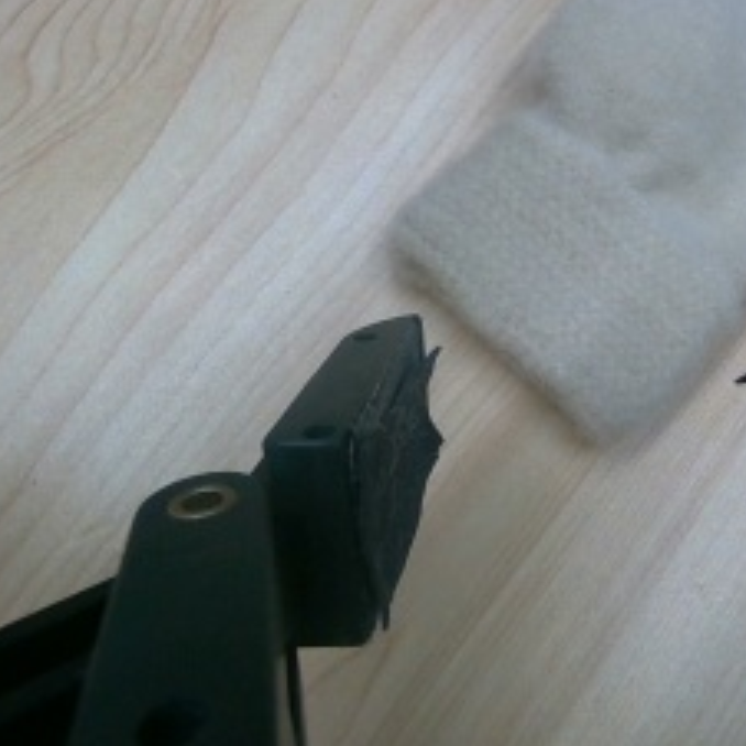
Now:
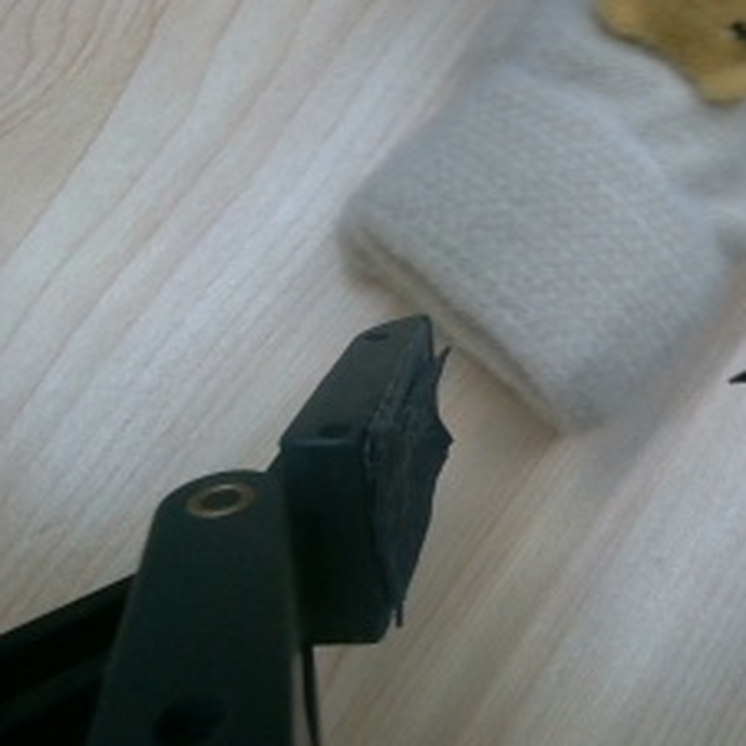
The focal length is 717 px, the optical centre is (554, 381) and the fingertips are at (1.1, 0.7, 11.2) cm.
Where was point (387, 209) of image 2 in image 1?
[420, 233]
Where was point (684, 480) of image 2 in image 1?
[731, 505]
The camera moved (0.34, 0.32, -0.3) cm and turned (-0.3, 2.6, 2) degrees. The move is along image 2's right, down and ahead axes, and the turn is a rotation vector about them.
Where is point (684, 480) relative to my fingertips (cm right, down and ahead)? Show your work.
Match in image 1: (731, 505)
Lens distortion: small
Without the rotation = (731, 505) rotated by (0.3, -2.6, -2) degrees = (701, 494)
Parallax in x = 701 - 684 = 17 px
Pixels from centre = 701 - 554 = 147 px
Depth = (focal length · move right - pixels from centre · move ahead) / parallax = (717 · 0.34 - 147 · (-0.3)) / 17 = (243.78 - (-44.1)) / 17 = 287.88 / 17 = 16.9 cm
Right of the camera = (x - centre x) · depth / focal length = (684 - 554) · 16.9 / 717 = 3.1 cm
Down from the camera = (y - centre y) · depth / focal length = (480 - 381) · 16.9 / 717 = 2.3 cm
Offset = (right, down, depth) - fingertips = (3.1, 2.3, 16.9) - (1.1, 0.7, 11.2) = (2.0, 1.6, 5.7) cm
Between the fingers? no
